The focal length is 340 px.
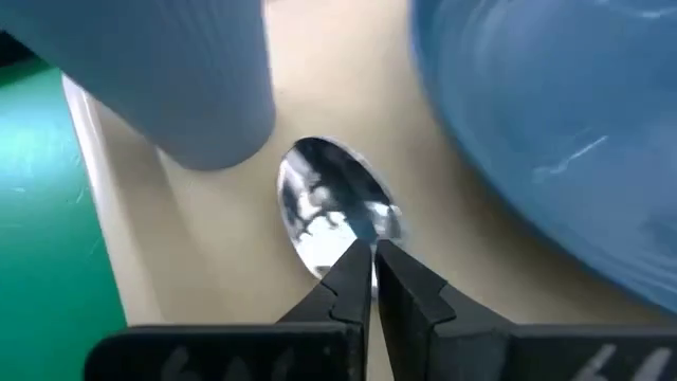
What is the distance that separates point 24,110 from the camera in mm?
161

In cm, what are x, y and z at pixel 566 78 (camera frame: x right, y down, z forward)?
(11.5, -5.9, 17.3)

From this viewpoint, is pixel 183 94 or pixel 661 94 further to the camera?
pixel 661 94

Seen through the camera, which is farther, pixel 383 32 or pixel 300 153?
pixel 383 32

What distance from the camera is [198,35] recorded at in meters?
0.086

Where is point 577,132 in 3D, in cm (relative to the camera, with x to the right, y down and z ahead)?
(11.1, -2.9, 16.0)

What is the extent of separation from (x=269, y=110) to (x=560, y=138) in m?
0.134

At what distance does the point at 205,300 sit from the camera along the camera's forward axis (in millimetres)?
127

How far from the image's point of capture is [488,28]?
187mm

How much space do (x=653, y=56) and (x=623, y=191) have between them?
0.088 meters

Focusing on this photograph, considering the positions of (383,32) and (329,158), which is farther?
(383,32)

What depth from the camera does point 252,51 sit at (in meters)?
0.111

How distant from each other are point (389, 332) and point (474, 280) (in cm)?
6.4

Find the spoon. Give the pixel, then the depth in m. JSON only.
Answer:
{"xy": [329, 206], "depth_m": 0.132}

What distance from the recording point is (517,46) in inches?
7.16

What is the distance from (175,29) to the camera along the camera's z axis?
80 mm

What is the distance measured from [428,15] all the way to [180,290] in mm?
171

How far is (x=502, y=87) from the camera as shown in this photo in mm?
170
